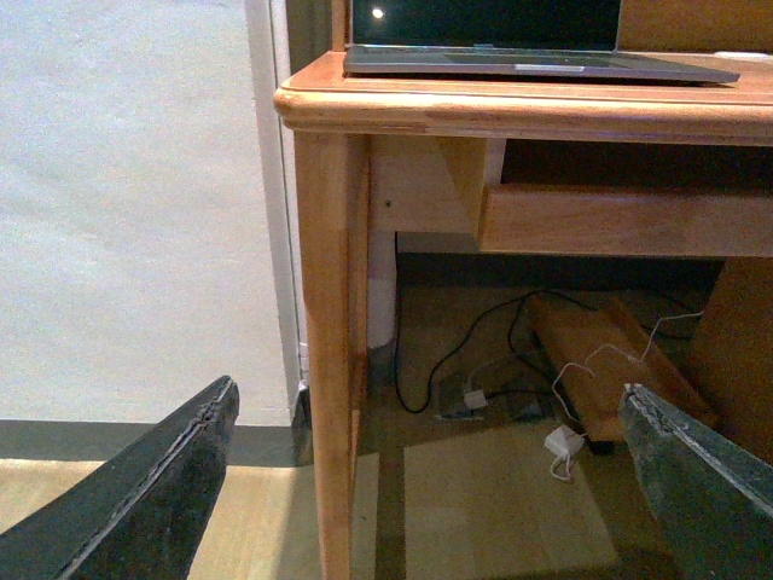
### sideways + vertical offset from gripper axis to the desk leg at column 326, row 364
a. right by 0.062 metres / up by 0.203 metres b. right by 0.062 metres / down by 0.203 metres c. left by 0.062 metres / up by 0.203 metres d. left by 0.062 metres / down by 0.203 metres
d

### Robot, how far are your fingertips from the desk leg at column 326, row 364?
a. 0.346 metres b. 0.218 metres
a

